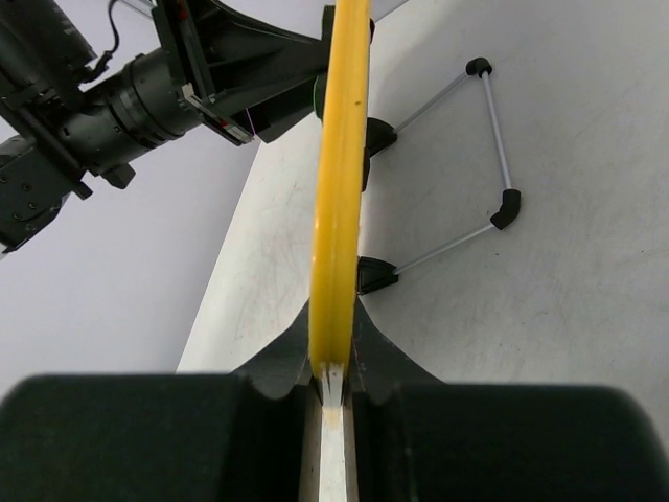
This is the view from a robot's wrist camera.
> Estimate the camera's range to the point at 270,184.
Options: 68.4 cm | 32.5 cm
68.4 cm
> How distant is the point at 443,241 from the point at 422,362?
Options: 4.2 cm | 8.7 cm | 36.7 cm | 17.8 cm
8.7 cm
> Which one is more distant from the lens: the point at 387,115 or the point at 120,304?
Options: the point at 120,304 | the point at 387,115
the point at 120,304
